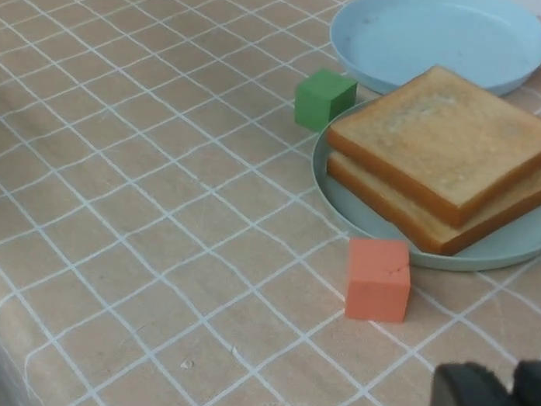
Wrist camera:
Prompt: If a printed copy of the photo were rotated by 180 degrees twice, where would the toast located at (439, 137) be, left or right? Return JSON.
Response: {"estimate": "right"}

Prompt: For a loop over y counting down from height-1 in top-left-origin pixel coordinates, which is reached first, the toast or the foam block located at (377, 290)? Return JSON.
Response: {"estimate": "the foam block"}

Prompt: Does dragging the toast rightward take it away from the middle of the image? Return JSON.
Response: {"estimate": "yes"}

